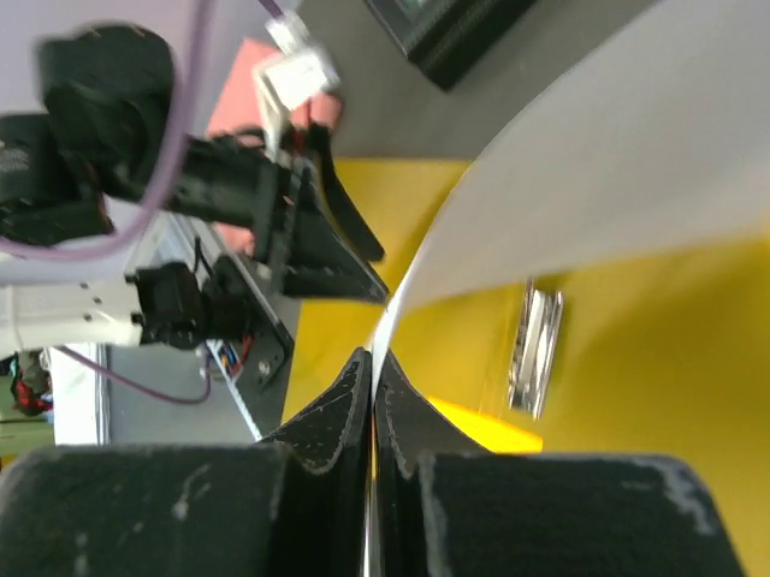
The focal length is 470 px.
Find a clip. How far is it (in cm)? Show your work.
Position in the image: (538, 343)
Endpoints: (523, 412), (546, 291)
Apparent span = √((546 − 523)² + (412 − 291)²) = 123 px
Physical span ≈ 10.0 cm
Distance from the camera = focal length × physical span ÷ apparent span = 470 × 10.0 ÷ 123 = 38.2 cm
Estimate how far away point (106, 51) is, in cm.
24.8
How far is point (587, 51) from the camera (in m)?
0.373
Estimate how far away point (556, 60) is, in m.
0.388
